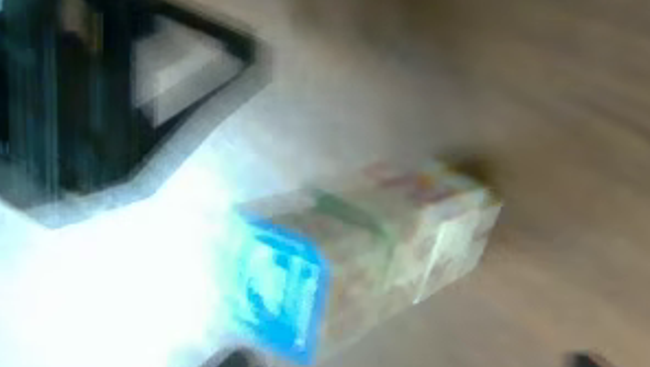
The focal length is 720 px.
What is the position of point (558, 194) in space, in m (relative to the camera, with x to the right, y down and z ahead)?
(0.089, 0.004, 0.263)

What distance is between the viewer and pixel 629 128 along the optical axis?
24.7 centimetres

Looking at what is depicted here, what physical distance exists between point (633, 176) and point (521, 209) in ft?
0.146

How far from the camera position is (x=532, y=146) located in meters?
0.267

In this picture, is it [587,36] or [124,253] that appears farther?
[124,253]

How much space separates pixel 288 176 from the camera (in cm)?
32.8

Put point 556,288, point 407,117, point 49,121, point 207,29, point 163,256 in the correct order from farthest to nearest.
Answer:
point 163,256 > point 407,117 > point 556,288 > point 207,29 > point 49,121

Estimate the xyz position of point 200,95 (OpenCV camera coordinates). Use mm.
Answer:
(-44, -32, 260)

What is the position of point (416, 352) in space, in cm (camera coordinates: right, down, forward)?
(3.9, 7.1, 30.3)

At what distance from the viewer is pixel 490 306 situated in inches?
11.12

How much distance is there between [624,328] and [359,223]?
11.9 cm

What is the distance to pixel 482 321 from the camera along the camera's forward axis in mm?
286

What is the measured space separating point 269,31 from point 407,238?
0.475ft

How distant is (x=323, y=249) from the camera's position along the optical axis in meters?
0.187

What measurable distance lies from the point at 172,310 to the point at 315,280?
20.8 centimetres

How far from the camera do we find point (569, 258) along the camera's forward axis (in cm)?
26.4

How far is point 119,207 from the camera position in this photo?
1.265 ft

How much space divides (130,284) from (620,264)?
247 mm

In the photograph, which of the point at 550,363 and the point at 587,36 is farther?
the point at 550,363

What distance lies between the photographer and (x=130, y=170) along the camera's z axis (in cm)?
22.7

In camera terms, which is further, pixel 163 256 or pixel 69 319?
pixel 69 319

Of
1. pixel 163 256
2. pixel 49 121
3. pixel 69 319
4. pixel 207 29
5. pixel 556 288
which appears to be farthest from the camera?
pixel 69 319

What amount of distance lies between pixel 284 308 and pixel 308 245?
0.059 ft
